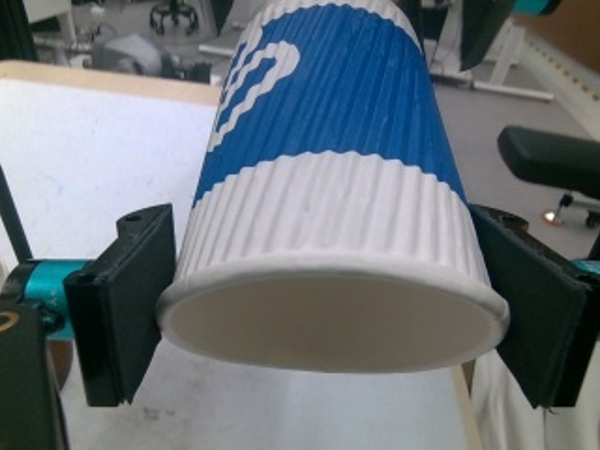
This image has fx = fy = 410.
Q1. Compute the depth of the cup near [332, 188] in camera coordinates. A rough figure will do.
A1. 70 millimetres.

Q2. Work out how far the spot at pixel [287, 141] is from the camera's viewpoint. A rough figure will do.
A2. 78 millimetres.

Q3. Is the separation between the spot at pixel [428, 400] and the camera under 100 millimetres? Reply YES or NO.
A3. NO.

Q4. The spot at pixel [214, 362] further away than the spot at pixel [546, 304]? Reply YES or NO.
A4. YES.

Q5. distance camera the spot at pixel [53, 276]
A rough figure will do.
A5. 76 millimetres.

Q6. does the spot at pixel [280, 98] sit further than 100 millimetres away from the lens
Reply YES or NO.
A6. NO.

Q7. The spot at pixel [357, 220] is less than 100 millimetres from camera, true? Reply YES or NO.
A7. YES.

